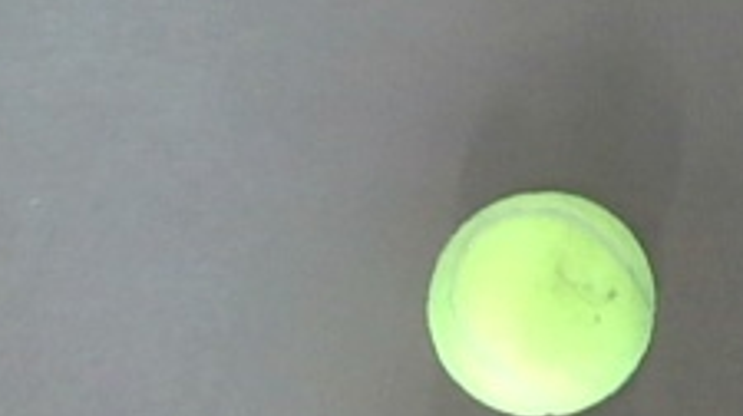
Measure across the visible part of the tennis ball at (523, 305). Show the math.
Actual size ~ 6.2 cm
Endpoints: (430, 305), (652, 305)
Apparent size = 652 - 430 = 222 px
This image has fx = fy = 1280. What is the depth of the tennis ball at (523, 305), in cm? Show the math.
Distance from the camera = focal length * actual size / apparent size = 1280 * 6.2 / 222 = 35.7 cm
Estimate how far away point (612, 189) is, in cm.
40.1
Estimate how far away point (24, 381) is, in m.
0.414
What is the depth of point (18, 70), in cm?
39.6
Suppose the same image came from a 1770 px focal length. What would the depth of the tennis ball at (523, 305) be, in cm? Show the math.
Distance from the camera = focal length * actual size / apparent size = 1770 * 6.2 / 222 = 49.4 cm
